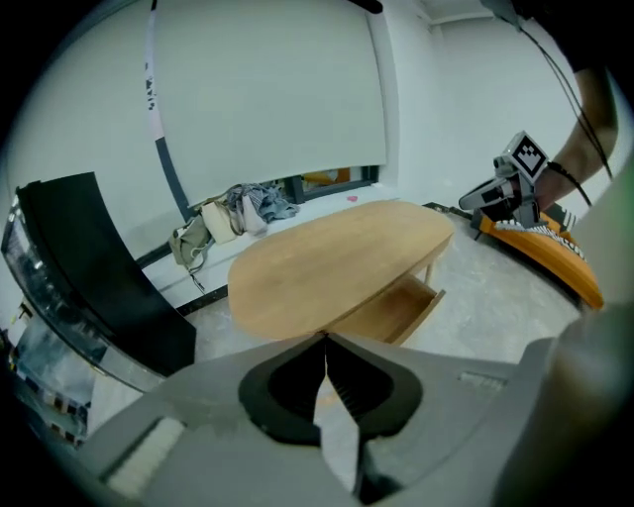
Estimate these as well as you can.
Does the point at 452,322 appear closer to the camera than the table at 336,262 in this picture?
Nope.
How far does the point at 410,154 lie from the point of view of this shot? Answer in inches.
45.2 in.
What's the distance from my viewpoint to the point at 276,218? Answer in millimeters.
935 mm.
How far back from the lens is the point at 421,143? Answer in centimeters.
112.9 cm.
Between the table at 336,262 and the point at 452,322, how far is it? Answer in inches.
29.1 in.
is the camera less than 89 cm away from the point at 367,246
Yep.
